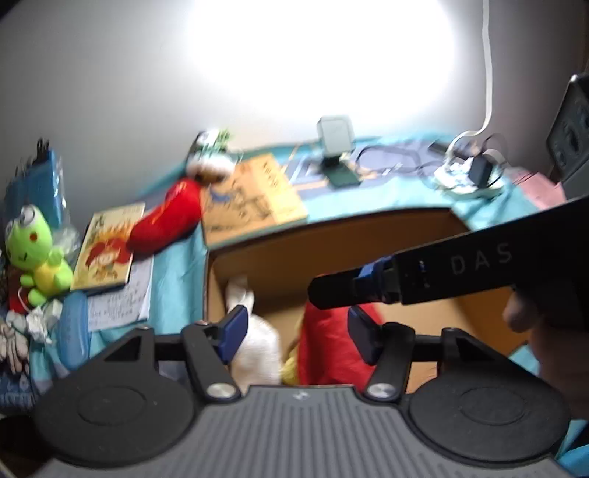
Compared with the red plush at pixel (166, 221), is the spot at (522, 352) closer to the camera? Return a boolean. True
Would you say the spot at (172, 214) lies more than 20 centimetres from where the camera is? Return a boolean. True
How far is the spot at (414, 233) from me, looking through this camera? It's 35.0 centimetres away.
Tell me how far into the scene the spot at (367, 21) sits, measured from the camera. Estimated at 45.3 centimetres.
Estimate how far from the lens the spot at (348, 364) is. Depth: 21.3 centimetres.
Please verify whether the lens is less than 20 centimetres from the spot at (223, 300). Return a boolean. False
